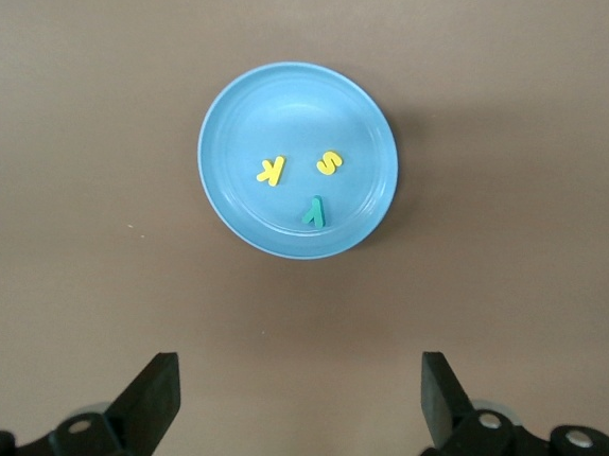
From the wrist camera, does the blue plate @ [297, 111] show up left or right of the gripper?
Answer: Left, judging by the image.
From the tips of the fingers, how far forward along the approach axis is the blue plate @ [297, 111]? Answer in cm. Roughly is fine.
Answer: Around 25 centimeters to go.
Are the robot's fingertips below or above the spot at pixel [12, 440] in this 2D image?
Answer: In the 2D image, the robot's fingertips are above the spot at pixel [12, 440].
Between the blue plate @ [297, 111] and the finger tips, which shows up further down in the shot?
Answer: The finger tips are further down in the shot.
